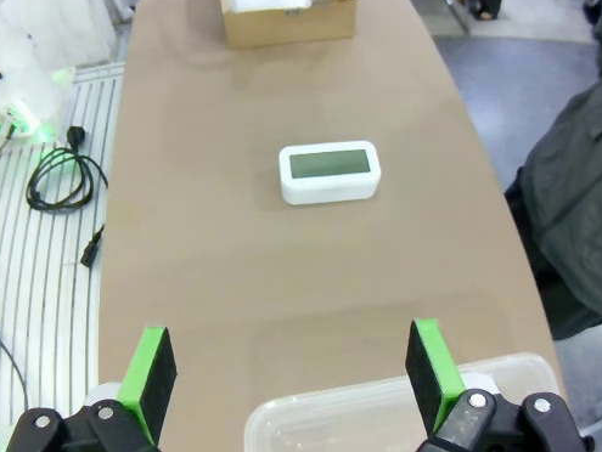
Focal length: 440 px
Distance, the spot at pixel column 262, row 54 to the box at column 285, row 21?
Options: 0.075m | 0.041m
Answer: 0.075m
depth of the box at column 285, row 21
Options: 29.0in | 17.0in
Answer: 29.0in
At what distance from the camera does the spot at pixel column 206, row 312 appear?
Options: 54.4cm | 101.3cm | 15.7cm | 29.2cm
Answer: 54.4cm
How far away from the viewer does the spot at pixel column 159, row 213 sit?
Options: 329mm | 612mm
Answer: 612mm
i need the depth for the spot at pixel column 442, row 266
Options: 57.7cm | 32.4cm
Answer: 57.7cm
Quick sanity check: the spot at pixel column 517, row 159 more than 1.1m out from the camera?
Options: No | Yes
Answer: Yes
